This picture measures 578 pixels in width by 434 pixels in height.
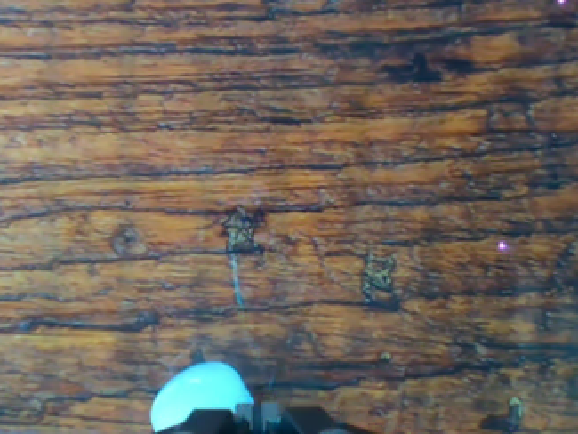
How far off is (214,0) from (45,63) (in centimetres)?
9.2

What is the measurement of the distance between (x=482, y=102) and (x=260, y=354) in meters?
0.176

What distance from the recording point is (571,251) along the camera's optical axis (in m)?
0.426

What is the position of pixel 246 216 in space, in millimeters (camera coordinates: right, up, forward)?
(-22, 0, 420)

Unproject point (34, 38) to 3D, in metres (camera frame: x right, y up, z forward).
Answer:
(-0.130, 0.091, 0.407)

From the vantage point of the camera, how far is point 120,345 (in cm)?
42.7

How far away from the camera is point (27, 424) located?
0.432 m

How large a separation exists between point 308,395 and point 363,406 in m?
0.030

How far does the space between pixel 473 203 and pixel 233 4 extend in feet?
0.529

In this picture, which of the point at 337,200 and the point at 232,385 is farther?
the point at 337,200

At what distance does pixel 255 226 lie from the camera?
42.1 cm

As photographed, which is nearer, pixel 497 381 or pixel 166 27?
pixel 166 27

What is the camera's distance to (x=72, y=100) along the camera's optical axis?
1.347ft

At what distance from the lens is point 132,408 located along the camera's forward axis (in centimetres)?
43.2

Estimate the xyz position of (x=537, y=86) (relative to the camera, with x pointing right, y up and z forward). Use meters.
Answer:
(0.128, 0.067, 0.414)

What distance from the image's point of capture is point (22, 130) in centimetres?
41.2

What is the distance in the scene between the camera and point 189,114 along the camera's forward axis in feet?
1.354

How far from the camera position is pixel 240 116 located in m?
0.413

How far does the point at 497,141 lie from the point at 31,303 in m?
0.258

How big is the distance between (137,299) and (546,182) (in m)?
0.223
